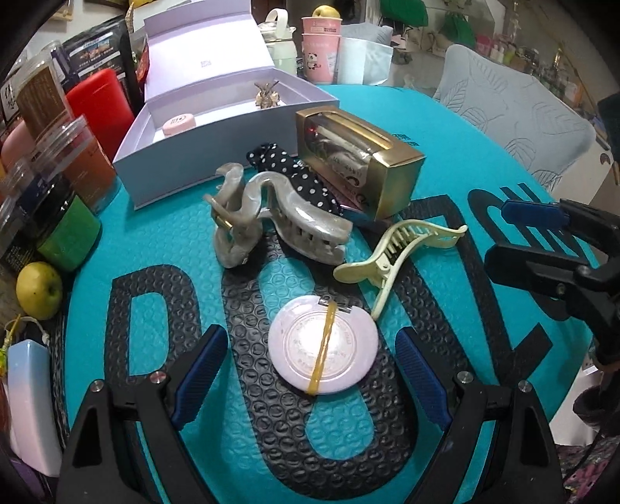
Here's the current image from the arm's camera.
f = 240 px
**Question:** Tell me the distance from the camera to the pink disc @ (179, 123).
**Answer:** 24.4 cm

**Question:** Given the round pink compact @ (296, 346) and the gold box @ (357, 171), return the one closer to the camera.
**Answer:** the round pink compact

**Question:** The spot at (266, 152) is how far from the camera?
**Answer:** 16.5 cm

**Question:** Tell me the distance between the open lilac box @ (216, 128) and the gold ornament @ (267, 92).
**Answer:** 18.2 cm

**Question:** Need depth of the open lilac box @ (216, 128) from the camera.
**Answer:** 16.8 cm

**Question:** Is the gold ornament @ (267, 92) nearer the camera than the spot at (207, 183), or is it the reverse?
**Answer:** the spot at (207, 183)

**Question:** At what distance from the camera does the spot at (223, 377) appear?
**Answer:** 11.0 cm

